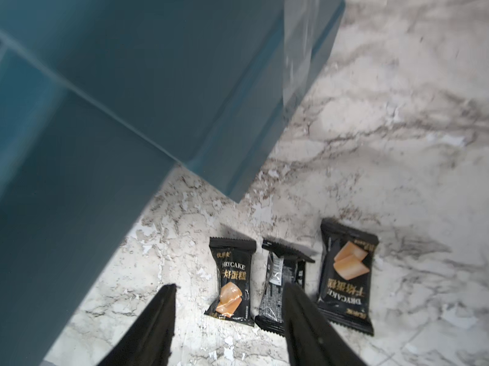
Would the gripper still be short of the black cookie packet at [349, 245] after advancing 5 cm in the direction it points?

Yes

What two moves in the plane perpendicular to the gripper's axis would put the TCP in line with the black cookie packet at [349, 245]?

Move the gripper 12.1 cm right and 5.3 cm down.

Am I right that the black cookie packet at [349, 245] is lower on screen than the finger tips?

No.

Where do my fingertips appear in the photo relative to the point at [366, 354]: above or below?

In the photo, the fingertips are above the point at [366, 354].

